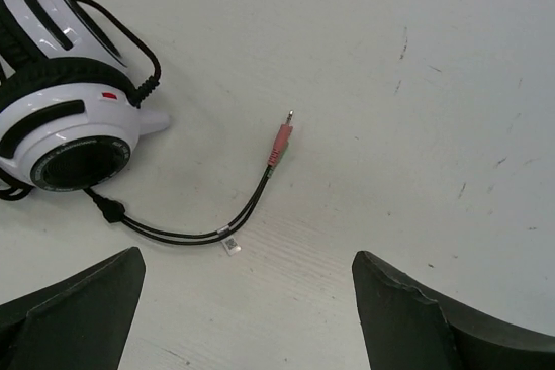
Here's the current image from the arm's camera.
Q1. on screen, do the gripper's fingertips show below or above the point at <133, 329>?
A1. In the photo, the gripper's fingertips are above the point at <133, 329>.

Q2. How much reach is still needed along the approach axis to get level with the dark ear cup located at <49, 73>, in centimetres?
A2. Estimated 13.1 centimetres.

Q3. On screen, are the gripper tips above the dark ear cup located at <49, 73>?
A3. No.

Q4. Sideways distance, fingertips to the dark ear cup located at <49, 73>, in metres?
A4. About 0.123 metres left.

